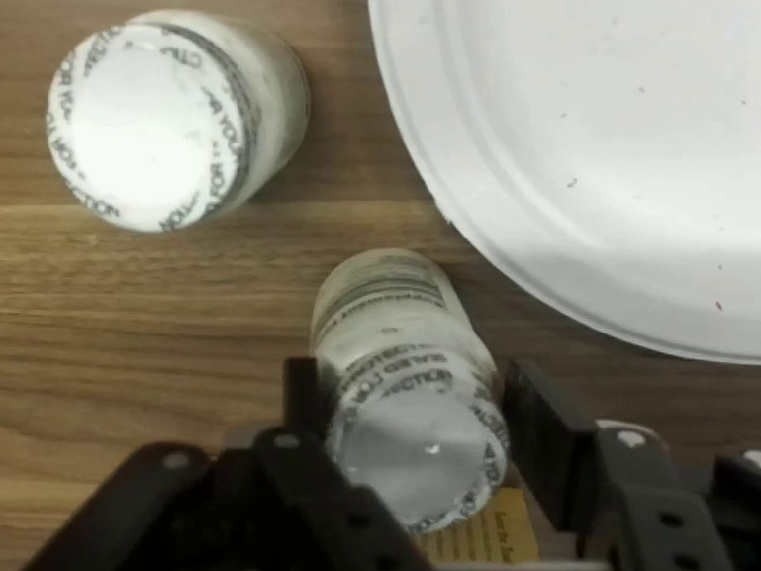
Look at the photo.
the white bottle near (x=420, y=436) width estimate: 1.4 inches
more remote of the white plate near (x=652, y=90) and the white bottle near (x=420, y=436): the white plate
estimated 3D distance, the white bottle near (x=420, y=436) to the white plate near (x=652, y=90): 4.7 inches
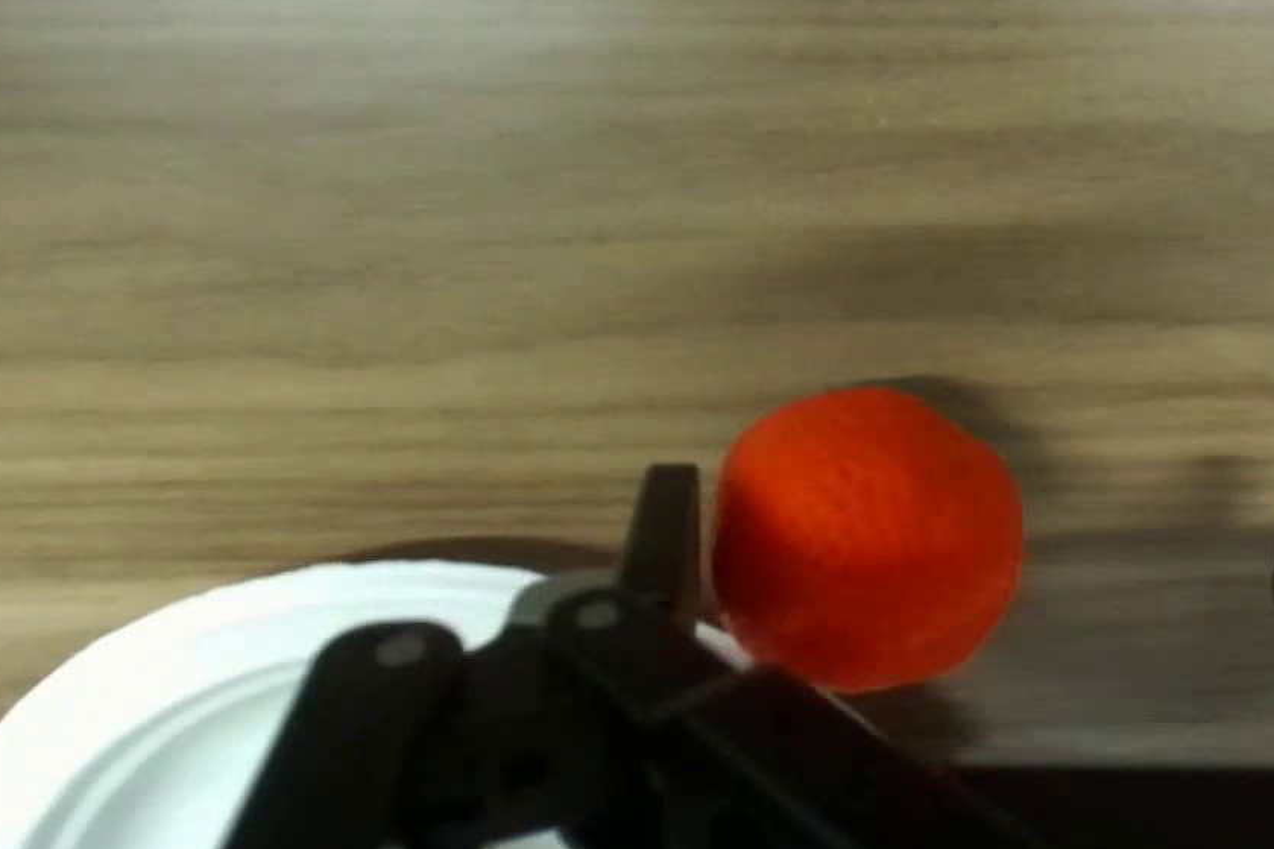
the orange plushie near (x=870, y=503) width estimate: 1.7 inches
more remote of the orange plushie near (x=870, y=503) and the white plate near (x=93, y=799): the white plate
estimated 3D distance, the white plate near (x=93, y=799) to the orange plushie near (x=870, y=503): 6.5 inches
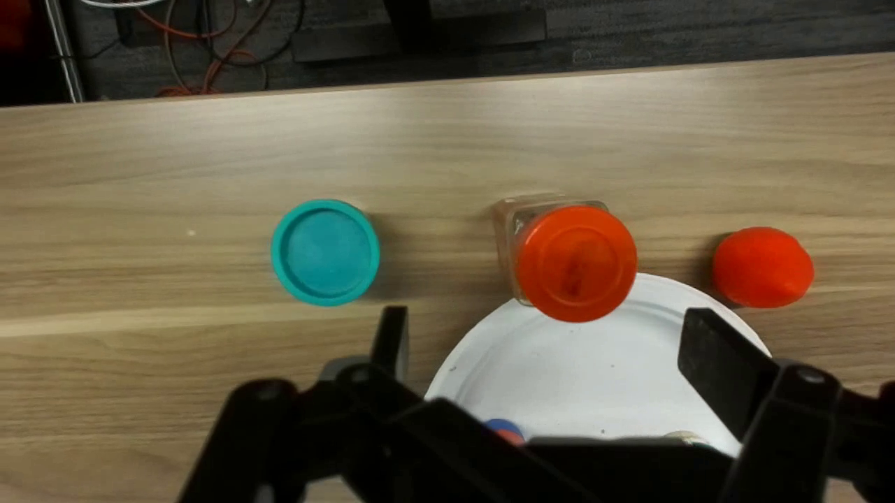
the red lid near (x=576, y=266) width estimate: 1.7 inches
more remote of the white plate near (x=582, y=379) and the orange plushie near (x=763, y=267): the white plate
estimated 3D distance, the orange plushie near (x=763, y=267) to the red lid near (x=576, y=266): 5.0 inches
